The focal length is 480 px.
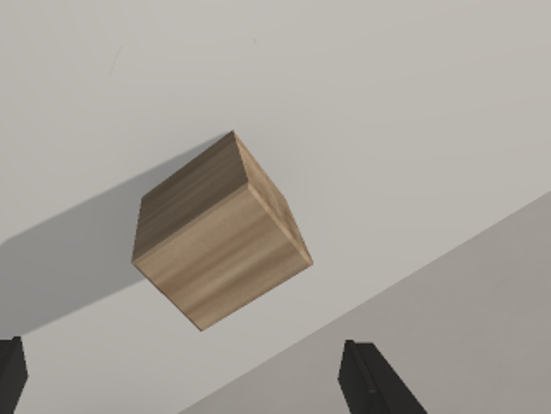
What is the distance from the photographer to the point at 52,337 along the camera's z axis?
21.1cm

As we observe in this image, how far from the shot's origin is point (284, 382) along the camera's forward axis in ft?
0.818

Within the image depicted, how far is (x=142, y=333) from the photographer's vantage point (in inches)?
8.60

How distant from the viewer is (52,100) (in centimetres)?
16.3

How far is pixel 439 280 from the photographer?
234 millimetres

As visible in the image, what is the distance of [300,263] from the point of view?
0.503ft

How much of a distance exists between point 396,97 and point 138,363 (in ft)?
0.546

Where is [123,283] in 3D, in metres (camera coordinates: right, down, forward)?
(-0.069, 0.034, 0.204)

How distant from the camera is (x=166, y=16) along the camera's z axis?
158 millimetres

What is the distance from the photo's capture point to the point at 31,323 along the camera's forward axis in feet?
0.673

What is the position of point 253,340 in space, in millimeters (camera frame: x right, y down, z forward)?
(-12, 65, 231)

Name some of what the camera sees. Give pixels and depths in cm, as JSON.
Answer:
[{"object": "block", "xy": [217, 235], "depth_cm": 14.4}]
